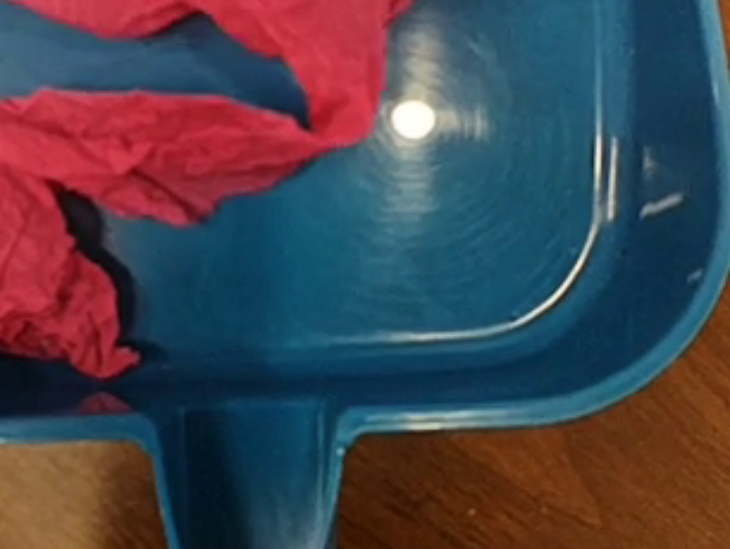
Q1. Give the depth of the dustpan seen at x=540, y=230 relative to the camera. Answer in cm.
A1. Close to 10.7 cm.

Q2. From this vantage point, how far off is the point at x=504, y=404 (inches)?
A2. 3.3 in.

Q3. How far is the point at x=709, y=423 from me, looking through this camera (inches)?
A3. Around 4.4 in.

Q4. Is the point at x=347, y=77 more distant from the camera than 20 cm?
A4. No.

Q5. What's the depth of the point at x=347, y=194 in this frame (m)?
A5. That's 0.104 m.

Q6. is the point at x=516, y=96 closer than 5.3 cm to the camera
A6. No.

